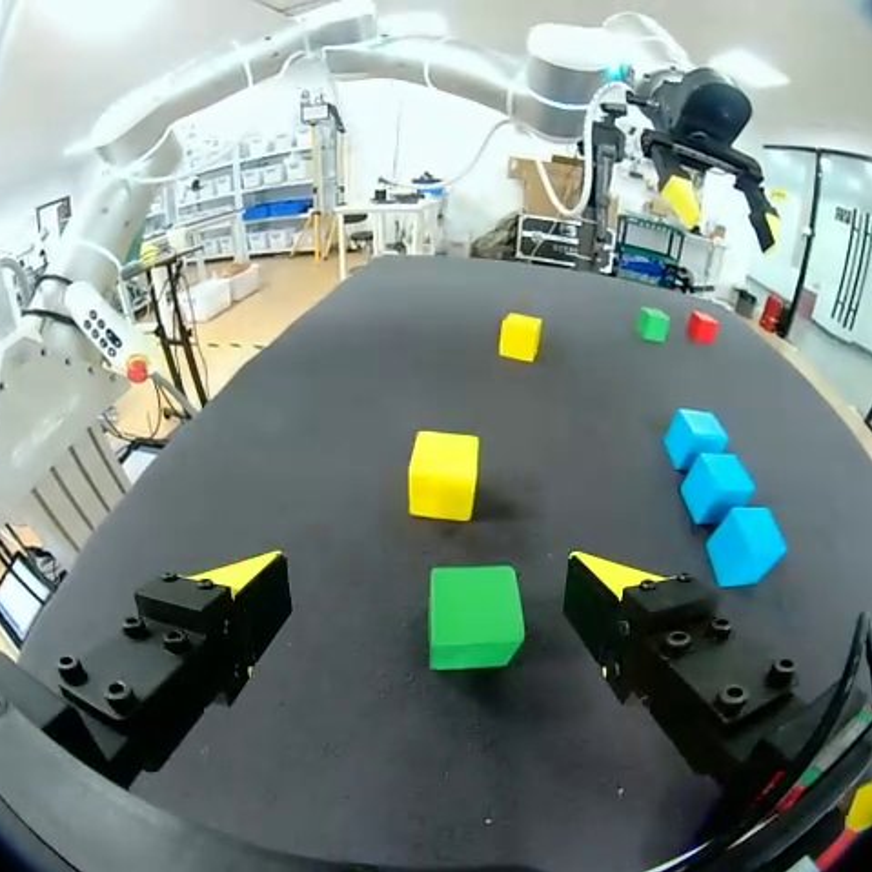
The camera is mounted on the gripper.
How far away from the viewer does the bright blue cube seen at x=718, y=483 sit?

Roughly 16.4 centimetres from the viewpoint.

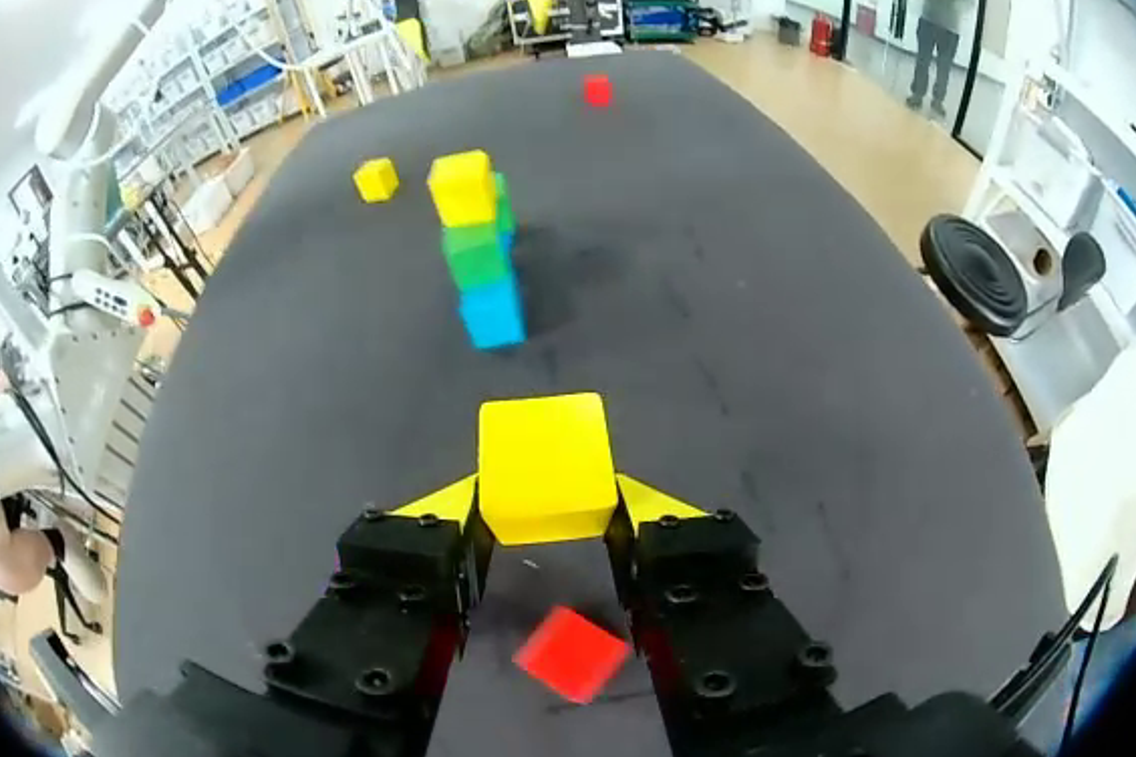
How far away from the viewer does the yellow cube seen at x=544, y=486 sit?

Roughly 9.2 centimetres from the viewpoint.

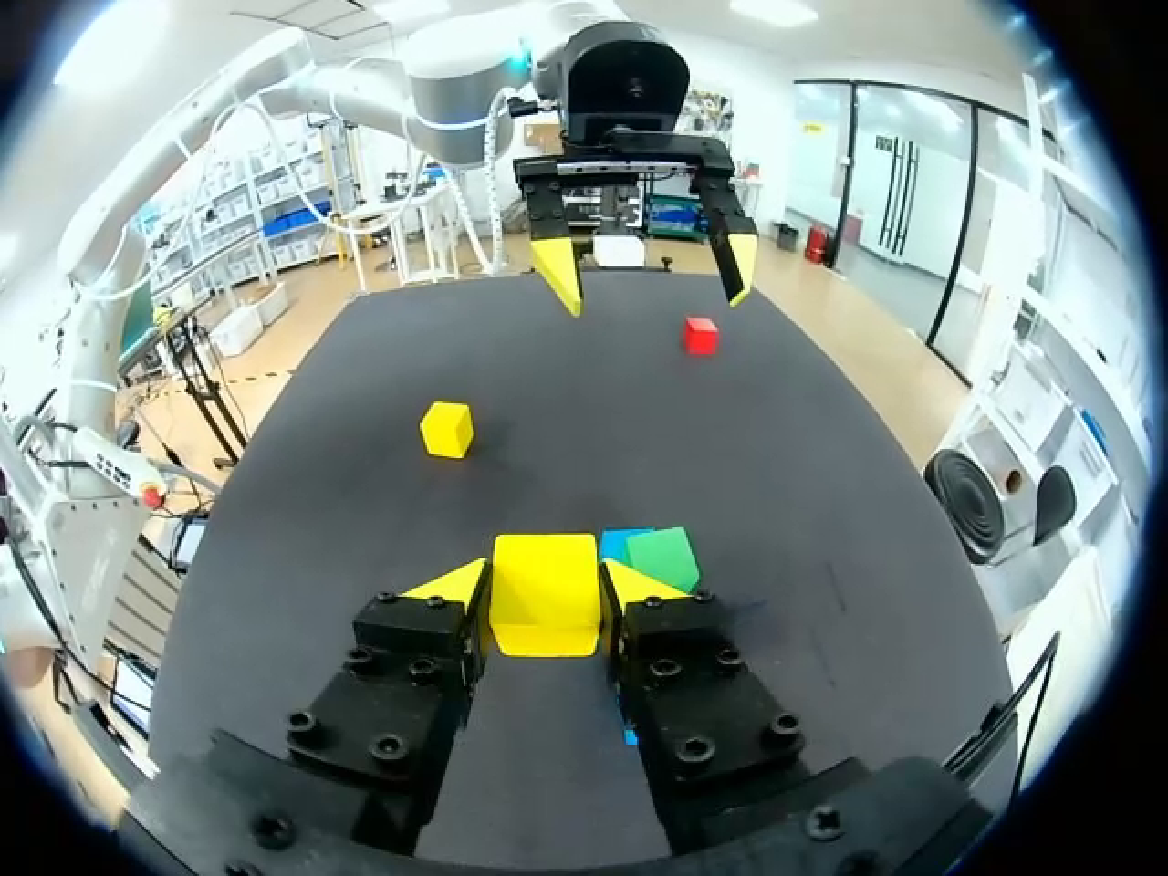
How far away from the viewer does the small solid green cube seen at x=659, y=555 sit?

Roughly 16.5 centimetres from the viewpoint.

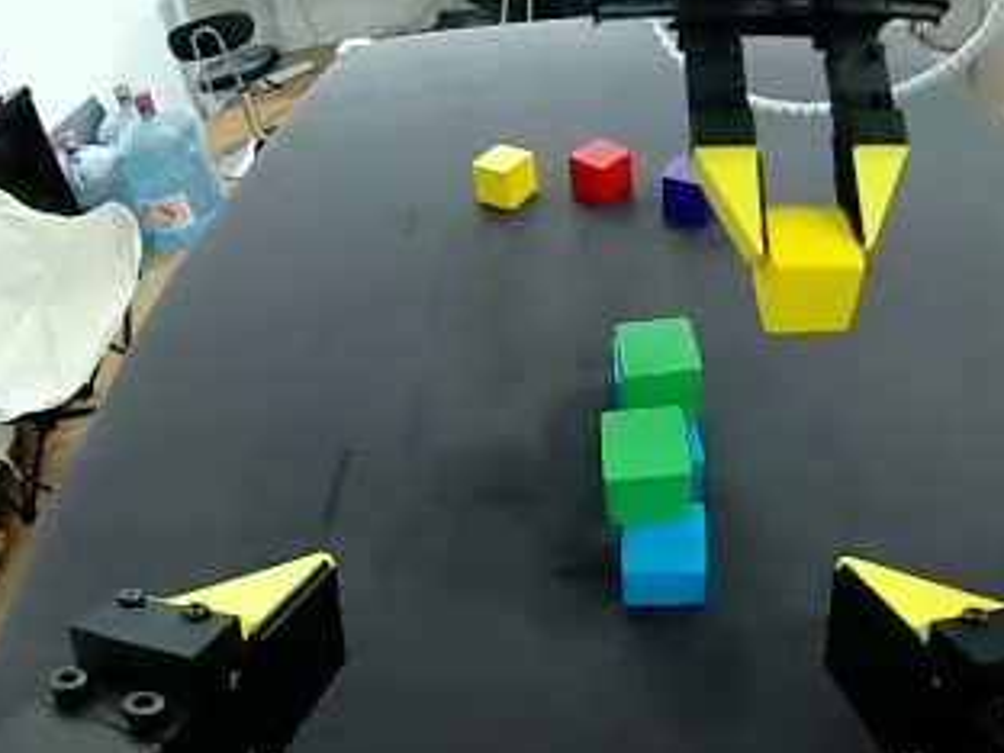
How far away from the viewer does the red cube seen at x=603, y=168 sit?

Roughly 43.0 centimetres from the viewpoint.

